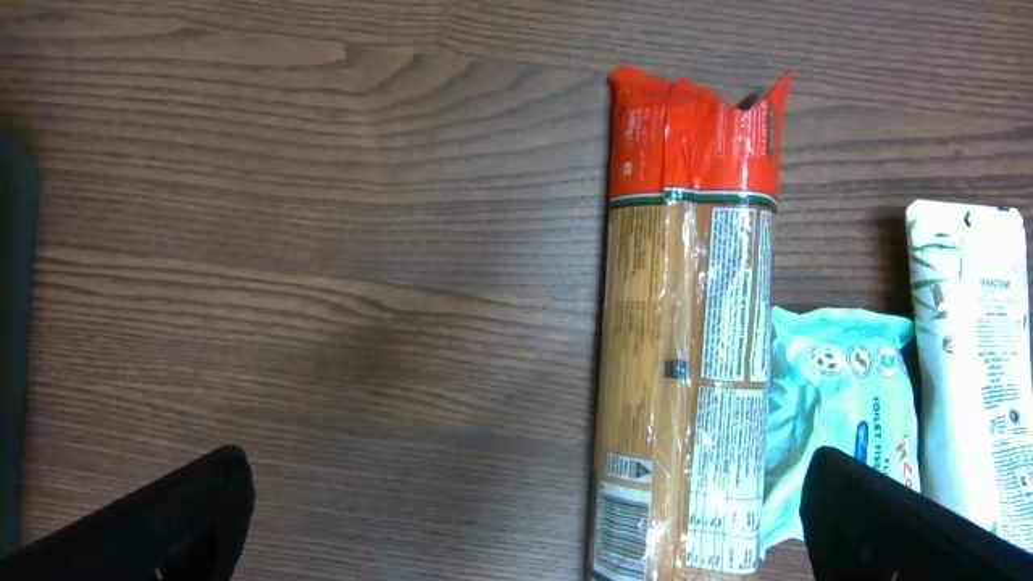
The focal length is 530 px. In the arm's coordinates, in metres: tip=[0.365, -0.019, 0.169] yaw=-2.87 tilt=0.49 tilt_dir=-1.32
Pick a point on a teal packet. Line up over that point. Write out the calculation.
Teal packet: at (841, 396)
Spot straight below the gripper: (514, 367)
Gap right in the image ≈ 0.152 m
Gap up in the image ≈ -0.009 m
Image right, in the arm's axes = (cos(yaw), sin(yaw)) = (cos(-2.87), sin(-2.87)) = (-0.963, -0.268)
Image up, in the arm's axes = (-sin(yaw), cos(yaw)) = (0.268, -0.963)
Move = gap right × image right + gap up × image up = 0.152 × (-0.963, -0.268) + (-0.009) × (0.268, -0.963) = (-0.149, -0.032) m
New position = tip + move = (0.365, -0.019) + (-0.149, -0.032) = (0.216, -0.051) m
Length of the move = √((-0.149)² + (-0.032)²) = 0.152 m
Lined up before moving (within 0.02 m)? 0.152 ≥ 0.02, so no
